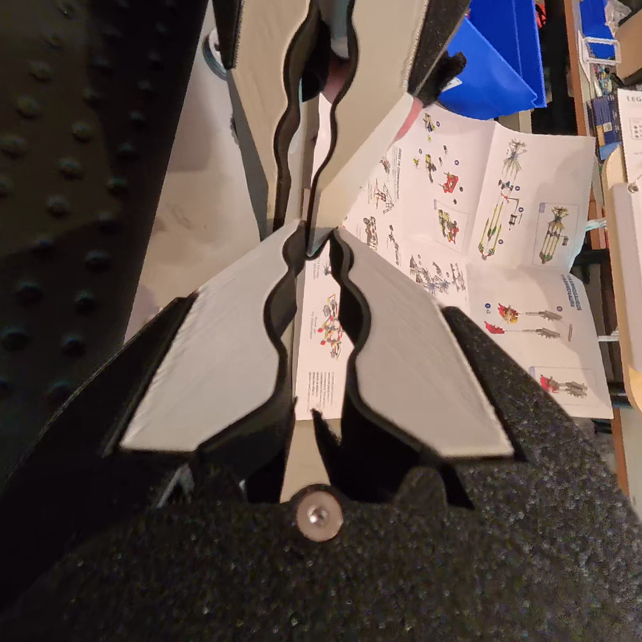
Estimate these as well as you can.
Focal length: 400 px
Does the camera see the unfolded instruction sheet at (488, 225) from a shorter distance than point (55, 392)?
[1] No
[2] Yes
1
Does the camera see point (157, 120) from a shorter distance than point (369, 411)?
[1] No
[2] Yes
1
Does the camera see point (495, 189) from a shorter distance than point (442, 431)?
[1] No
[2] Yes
1
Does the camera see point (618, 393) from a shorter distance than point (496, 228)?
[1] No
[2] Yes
1
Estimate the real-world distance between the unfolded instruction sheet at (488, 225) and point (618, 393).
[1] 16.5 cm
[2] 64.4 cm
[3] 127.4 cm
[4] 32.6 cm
3
